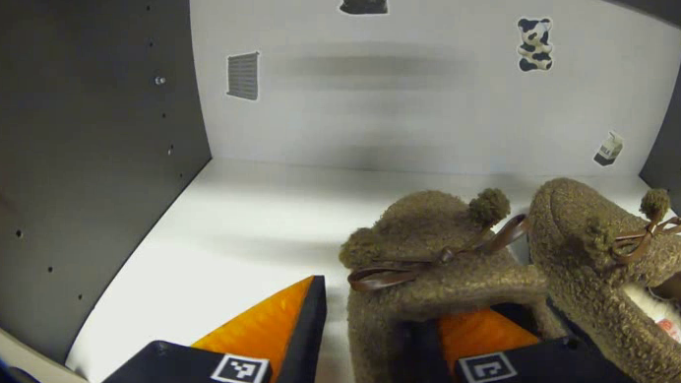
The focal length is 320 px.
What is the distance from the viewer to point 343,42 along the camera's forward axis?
8.06 inches

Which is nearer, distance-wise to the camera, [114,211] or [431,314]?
[431,314]

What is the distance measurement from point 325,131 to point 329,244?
0.358ft

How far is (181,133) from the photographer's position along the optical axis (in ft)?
0.766

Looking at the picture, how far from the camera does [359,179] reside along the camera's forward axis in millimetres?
268

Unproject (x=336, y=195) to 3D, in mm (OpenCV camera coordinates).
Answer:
(-4, 4, 253)

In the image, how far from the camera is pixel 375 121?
24.7cm

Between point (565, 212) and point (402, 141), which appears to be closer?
point (565, 212)

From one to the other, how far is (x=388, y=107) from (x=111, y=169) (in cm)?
20.7

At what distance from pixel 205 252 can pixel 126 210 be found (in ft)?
0.207

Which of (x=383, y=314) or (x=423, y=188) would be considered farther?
(x=423, y=188)

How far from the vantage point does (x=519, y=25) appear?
175 millimetres

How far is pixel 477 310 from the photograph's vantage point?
3.97 inches

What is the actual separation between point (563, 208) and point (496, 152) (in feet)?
0.399

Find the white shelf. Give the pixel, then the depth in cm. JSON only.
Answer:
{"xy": [227, 240], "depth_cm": 20.9}

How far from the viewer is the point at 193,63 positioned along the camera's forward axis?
0.738 ft

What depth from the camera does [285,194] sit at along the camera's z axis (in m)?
0.253

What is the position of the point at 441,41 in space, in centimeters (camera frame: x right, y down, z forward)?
(7.3, -12.1, 19.5)
